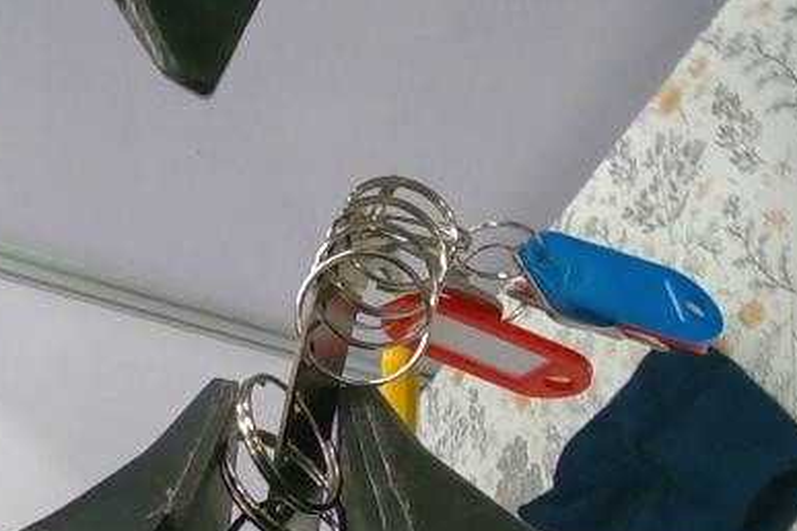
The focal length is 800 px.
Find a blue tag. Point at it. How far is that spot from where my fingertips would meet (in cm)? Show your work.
Where the fingertips would meet: at (283, 400), depth ≈ 14.9 cm
Blue tag: at (598, 285), depth ≈ 16.5 cm
Forward = object depth - fingertip depth = 16.5 - 14.9 = 1.6 cm
Right of the fingertips ≈ 6.4 cm
Down from the fingertips ≈ -2.2 cm
Distance = √(forward² + right² + down²) = √(1.6² + 6.4² + (-2.2)²) = 7.0 cm
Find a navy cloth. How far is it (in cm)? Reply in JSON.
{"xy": [695, 459], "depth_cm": 50.4}
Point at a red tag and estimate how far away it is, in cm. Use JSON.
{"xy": [474, 340], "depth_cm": 15.9}
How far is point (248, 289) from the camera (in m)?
1.03
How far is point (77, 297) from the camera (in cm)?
102.1
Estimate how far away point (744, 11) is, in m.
0.64
